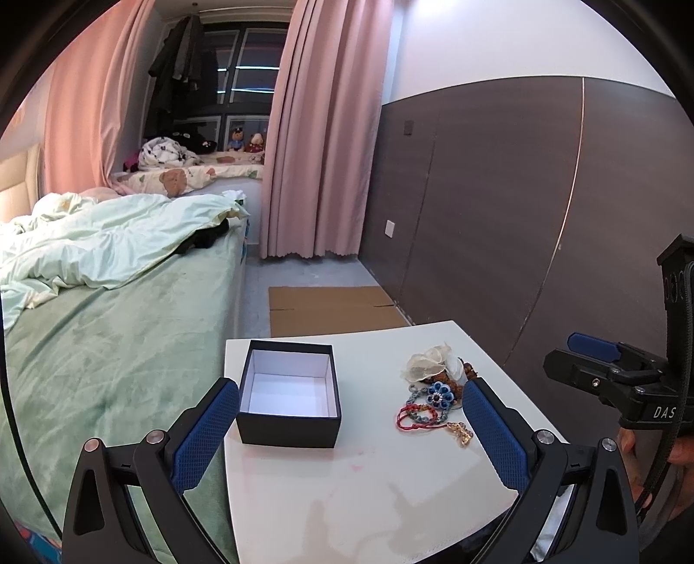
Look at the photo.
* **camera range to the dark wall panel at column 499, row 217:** 77.2 cm
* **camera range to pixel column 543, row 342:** 62.6 cm
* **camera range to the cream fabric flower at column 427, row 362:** 35.7 cm
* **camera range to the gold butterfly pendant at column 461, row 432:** 29.6 cm
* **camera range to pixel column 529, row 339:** 67.3 cm
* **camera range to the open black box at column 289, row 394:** 32.4 cm
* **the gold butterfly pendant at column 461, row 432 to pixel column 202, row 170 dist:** 185.5 cm
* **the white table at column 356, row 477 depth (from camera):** 23.6 cm
